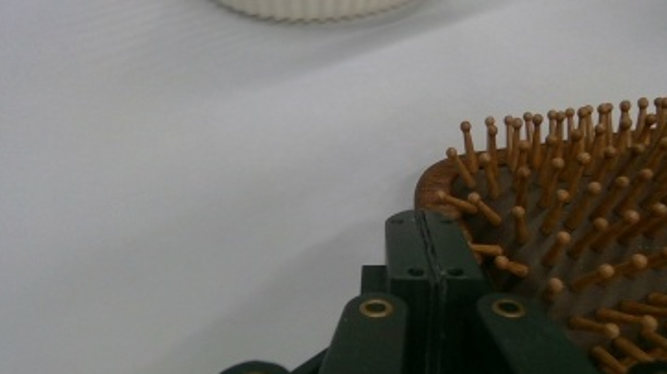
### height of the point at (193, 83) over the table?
Its height is 0.0 inches.

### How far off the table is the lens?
It's 4.3 inches up.

